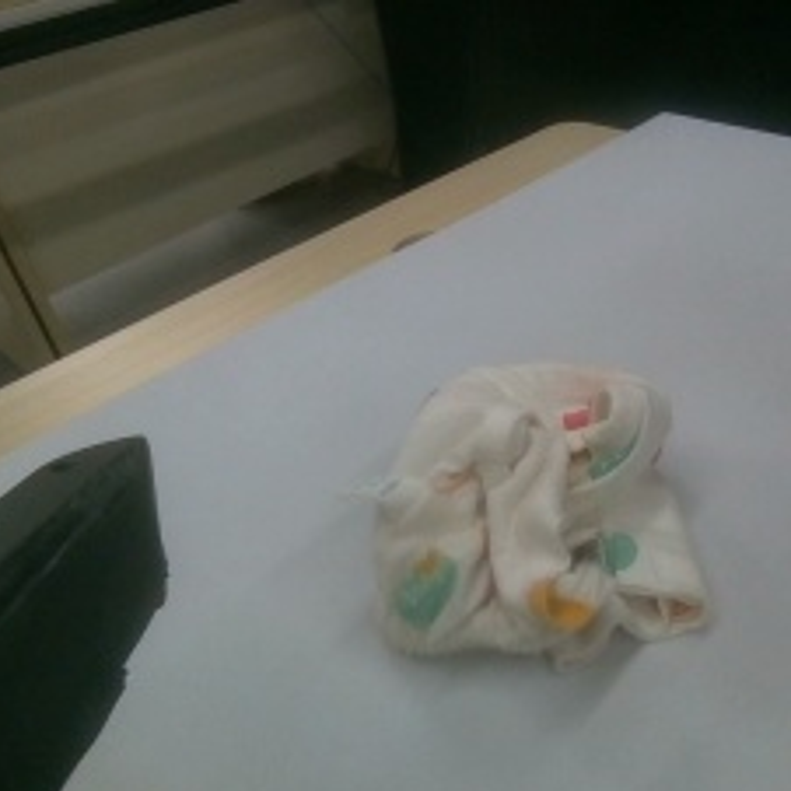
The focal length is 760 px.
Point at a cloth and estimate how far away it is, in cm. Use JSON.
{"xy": [537, 516], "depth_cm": 24.2}
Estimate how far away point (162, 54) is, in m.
1.388
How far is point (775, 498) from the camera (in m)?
0.293
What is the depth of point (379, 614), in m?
0.251
